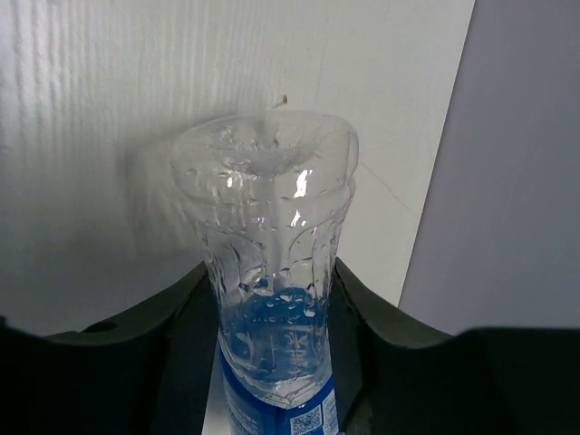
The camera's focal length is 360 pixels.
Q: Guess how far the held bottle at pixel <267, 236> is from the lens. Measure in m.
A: That's 0.123 m.
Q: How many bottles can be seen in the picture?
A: There is one bottle.
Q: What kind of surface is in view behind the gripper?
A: It is a pale, off-white surface with faint streaks, next to a plain grey area.
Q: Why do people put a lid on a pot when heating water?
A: A lid keeps the heat in, so the water boils sooner.
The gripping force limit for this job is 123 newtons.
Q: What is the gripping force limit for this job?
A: The gripping force limit is 123 newtons.
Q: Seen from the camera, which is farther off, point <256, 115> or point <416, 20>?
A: Point <416, 20>, I'd say.
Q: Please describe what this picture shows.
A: Two dark gripper fingers hold a clear plastic bottle with a blue label, seen against a pale surface with a grey area to the right.
